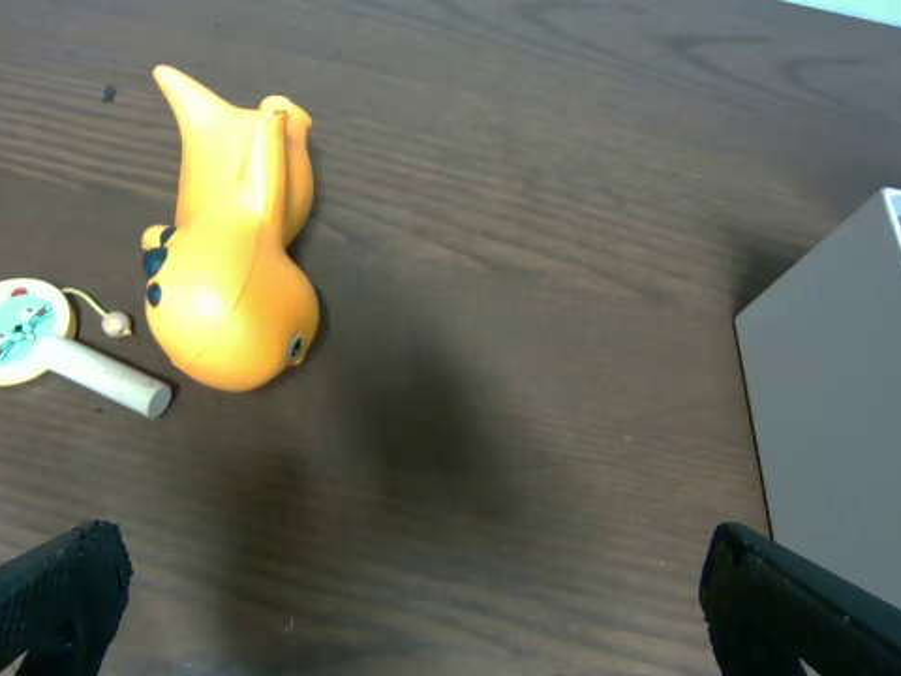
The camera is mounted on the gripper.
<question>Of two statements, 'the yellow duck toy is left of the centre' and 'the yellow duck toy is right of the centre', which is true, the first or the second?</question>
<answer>the first</answer>
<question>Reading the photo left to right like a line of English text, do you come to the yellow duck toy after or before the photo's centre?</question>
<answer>before</answer>
